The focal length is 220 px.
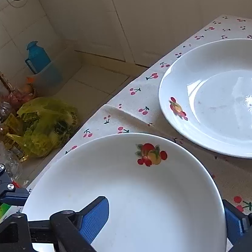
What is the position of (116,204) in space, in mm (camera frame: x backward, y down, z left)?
(-168, 60, 8)

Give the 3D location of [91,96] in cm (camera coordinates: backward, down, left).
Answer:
(-130.6, -17.2, 20.2)

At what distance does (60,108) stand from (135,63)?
451 millimetres

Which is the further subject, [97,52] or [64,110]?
[97,52]

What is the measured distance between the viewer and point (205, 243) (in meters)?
0.109

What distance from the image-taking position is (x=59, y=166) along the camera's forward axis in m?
0.187

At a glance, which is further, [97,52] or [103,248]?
[97,52]

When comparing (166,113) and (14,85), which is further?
(14,85)

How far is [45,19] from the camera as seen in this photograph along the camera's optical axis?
1.496 meters

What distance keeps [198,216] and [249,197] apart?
0.061 m

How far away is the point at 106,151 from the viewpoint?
184 mm

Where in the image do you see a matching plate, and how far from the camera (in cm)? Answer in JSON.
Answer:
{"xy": [246, 96], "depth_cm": 22.1}

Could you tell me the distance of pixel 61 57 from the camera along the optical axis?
1.463 metres

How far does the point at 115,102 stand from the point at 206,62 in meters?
0.126

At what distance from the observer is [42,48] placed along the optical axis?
140.2 centimetres

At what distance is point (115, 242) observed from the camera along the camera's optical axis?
148 millimetres

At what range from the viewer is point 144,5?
81.2cm

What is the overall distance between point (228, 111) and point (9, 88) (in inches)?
55.45
